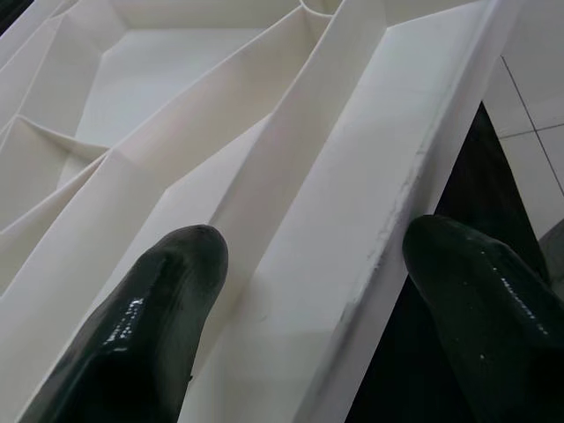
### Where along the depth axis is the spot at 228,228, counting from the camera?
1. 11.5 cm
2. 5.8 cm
1. 11.5 cm

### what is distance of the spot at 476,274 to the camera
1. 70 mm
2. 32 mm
1. 70 mm

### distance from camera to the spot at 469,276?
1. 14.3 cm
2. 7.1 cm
2. 7.1 cm

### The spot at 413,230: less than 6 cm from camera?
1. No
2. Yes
1. No

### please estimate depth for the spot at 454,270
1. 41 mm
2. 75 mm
2. 75 mm

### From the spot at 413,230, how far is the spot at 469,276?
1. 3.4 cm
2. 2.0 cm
2. 2.0 cm

